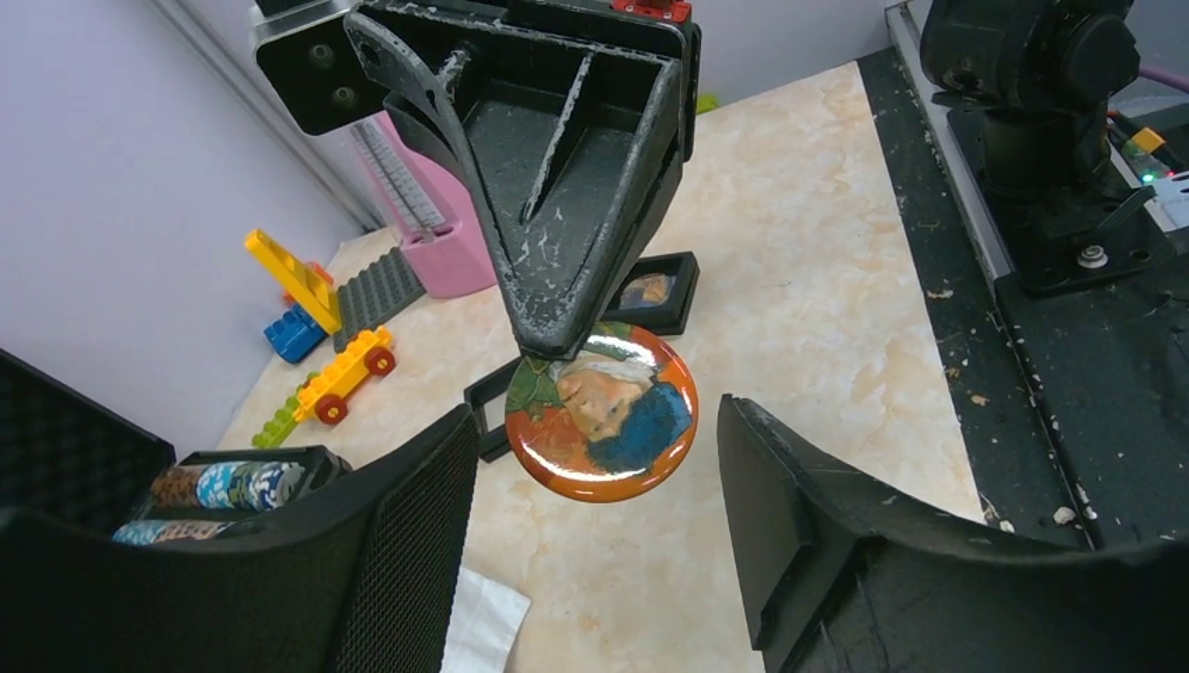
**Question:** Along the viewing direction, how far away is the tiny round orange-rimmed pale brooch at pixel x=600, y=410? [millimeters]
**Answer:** 133 mm.

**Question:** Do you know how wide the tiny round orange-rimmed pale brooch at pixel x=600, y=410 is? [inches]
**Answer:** 1.7 in.

